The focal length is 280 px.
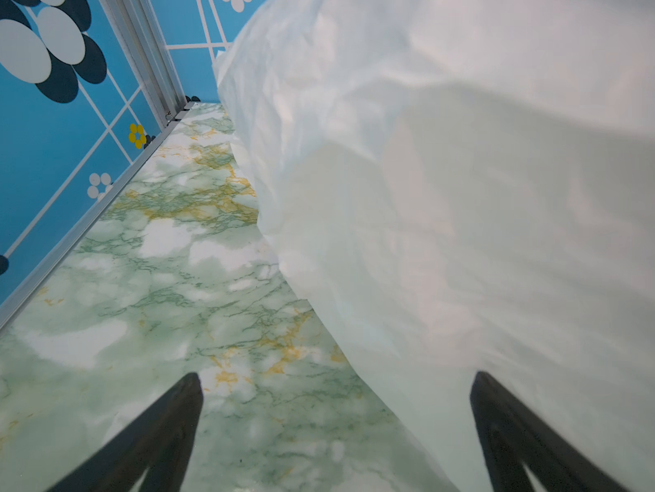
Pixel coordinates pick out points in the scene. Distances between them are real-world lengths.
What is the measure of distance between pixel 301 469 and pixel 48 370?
165mm

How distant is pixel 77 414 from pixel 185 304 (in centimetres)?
7.3

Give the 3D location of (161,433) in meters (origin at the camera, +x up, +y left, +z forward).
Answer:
(-0.046, 0.044, 0.077)

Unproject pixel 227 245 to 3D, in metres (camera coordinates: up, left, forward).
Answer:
(0.002, 0.082, 0.231)

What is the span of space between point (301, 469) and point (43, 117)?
1.211ft

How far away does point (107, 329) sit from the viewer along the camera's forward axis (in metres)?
0.191

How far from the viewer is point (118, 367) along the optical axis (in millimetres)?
177

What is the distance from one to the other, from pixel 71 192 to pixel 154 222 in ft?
0.462

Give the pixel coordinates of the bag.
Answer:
[477, 213]

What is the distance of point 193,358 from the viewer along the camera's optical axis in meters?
0.179

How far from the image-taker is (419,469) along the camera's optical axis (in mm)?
143

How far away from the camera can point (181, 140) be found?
329mm

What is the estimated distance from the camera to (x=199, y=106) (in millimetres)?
379

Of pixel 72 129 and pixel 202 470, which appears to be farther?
pixel 72 129

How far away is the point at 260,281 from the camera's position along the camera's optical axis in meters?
0.210

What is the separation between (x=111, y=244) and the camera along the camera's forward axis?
9.25 inches

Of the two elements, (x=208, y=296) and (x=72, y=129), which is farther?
(x=72, y=129)

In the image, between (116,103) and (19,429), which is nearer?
(19,429)
